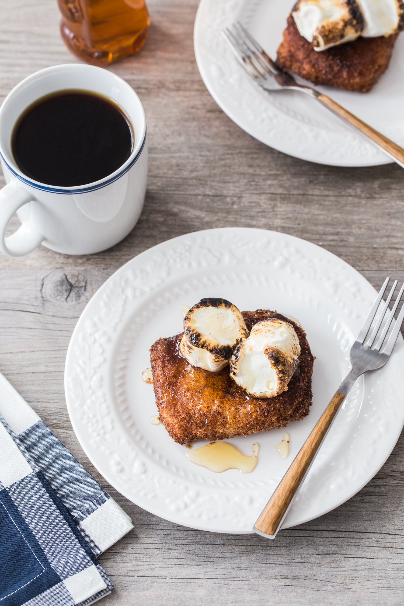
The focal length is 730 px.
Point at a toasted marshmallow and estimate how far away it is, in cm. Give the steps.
Location: (266, 359)
Opposite edges: (248, 393), (285, 321)
Size in pixels = sqrt((285 - 248)^2 + (393 - 321)^2) = 81 px
Real size: about 4.9 cm
Depth = focal length * real size / size in pixels = 730 * 4.9 / 81 = 44.2 cm
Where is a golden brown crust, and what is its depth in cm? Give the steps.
Location: (222, 396)
Opposite edges: (155, 394), (310, 391)
Size in pixels = sqrt((310 - 155)^2 + (394 - 391)^2) = 155 px
Real size: about 9.8 cm
Depth = focal length * real size / size in pixels = 730 * 9.8 / 155 = 46.2 cm
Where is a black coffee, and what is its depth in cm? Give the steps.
Location: (71, 139)
Opposite edges: (12, 146), (132, 131)
Size in pixels = sqrt((132 - 12)^2 + (146 - 131)^2) = 121 px
Real size: about 8.1 cm
Depth = focal length * real size / size in pixels = 730 * 8.1 / 121 = 48.9 cm
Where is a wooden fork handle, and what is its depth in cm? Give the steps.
Location: (296, 473)
Opposite edges: (262, 532), (341, 394)
Size in pixels = sqrt((341 - 262)^2 + (532 - 394)^2) = 159 px
Real size: about 9.5 cm
Depth = focal length * real size / size in pixels = 730 * 9.5 / 159 = 43.6 cm
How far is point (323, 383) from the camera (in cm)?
48.2
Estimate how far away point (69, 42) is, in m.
0.60
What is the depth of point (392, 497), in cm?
47.0
